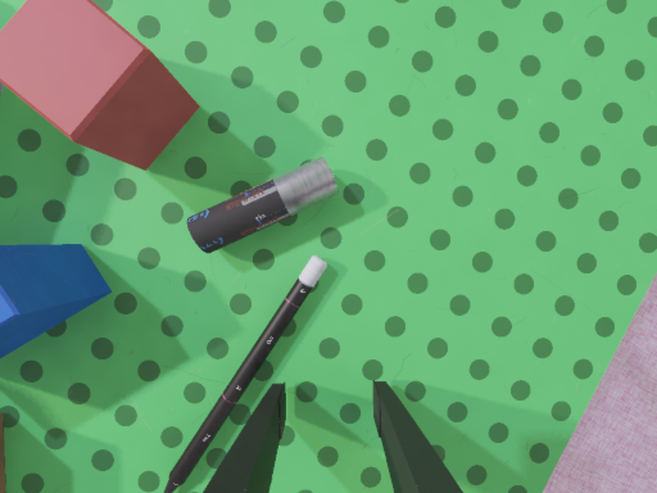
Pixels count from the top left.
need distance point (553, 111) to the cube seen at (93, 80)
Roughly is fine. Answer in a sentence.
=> Taking depth into account, point (553, 111) and the cube seen at (93, 80) are 8 inches apart.
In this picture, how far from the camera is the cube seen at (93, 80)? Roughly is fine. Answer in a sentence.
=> The cube seen at (93, 80) appears at a camera distance of 3 inches.
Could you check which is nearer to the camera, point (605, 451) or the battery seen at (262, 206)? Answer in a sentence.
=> Between the battery seen at (262, 206) and point (605, 451), the nearer to the camera turns out to be the battery seen at (262, 206).
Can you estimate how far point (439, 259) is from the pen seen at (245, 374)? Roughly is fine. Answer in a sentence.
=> The pen seen at (245, 374) and point (439, 259) sit about 4 inches from each other.
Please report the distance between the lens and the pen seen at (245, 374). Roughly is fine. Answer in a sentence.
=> The distance from the camera to the pen seen at (245, 374) comes out to 5 inches.
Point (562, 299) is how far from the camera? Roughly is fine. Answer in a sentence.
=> From the look of it, point (562, 299) is 5 inches from the camera.
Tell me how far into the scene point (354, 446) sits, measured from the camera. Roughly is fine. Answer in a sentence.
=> The estimated depth of point (354, 446) from the camera is 5 inches.
